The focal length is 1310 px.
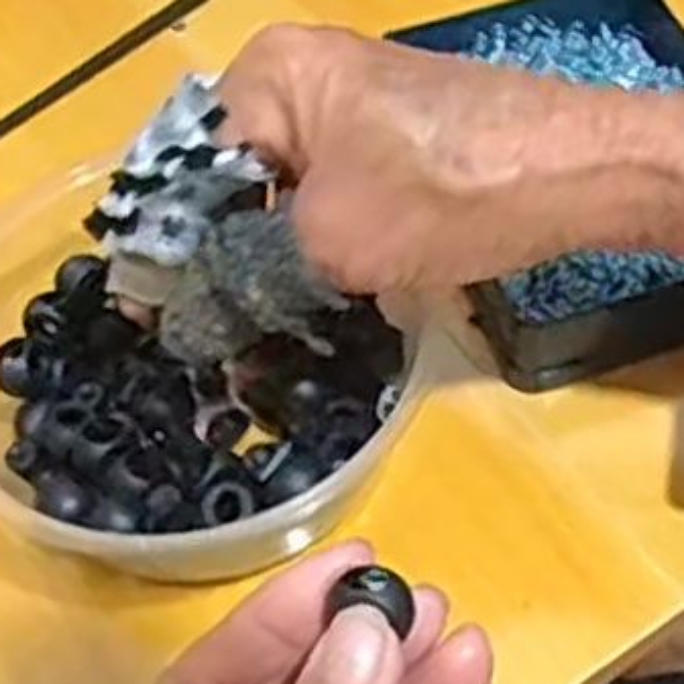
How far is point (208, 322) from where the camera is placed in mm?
342

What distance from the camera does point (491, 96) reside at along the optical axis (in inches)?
12.09

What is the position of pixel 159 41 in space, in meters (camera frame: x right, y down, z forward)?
(-0.073, -0.121, 0.525)

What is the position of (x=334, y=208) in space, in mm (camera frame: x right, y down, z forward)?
(-2, -32, 310)

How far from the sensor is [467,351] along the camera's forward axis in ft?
1.380

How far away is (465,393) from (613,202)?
11.8 cm

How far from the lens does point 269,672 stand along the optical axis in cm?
27.5

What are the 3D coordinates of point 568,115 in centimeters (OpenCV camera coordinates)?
(5.4, -5.4, 30.4)

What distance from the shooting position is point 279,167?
12.88 inches

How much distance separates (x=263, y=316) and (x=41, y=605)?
0.384 feet

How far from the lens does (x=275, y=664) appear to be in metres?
0.275

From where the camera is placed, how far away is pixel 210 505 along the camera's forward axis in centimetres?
35.4

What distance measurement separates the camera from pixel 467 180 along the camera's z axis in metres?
0.301

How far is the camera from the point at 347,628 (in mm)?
264
